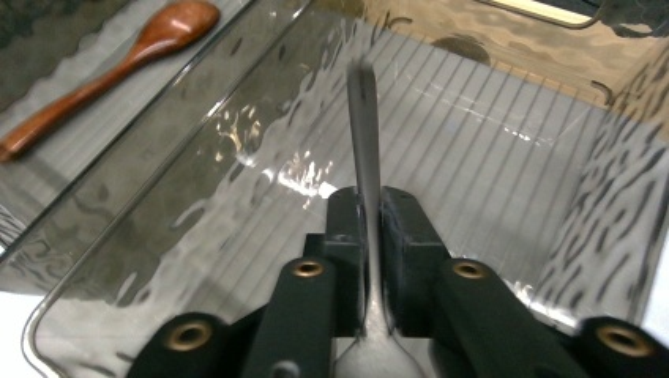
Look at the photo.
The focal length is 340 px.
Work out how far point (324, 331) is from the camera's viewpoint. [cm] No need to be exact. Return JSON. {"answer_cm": 5}
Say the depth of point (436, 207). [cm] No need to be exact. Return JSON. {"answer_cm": 19}
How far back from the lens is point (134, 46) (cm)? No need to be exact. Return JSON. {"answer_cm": 25}
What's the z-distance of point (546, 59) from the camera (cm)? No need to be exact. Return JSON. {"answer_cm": 21}
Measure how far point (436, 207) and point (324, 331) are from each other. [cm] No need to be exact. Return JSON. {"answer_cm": 14}
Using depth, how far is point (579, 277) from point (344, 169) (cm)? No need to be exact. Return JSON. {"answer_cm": 12}
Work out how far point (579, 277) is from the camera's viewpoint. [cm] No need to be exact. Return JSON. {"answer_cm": 13}
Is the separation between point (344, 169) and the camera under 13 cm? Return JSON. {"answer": false}
